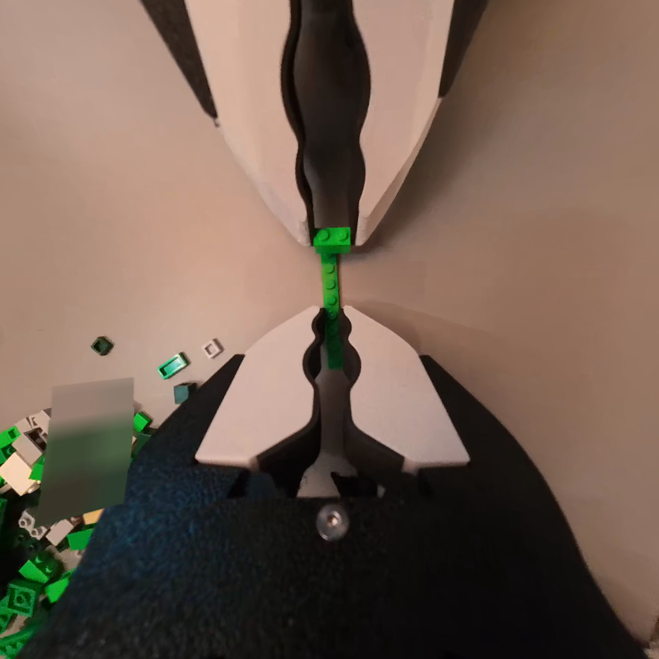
Seen from the camera, point (496, 44) lies at a depth of 13.5 cm.
Ranking point (517, 123) and point (418, 364) by depth, the farther comes out as point (517, 123).
Seen from the camera, of point (307, 219) and point (439, 167) the further one is point (439, 167).
The distance from the camera to point (463, 280) is 14.2 cm.
Point (656, 614) lies at roughly 14.5 cm from the camera.
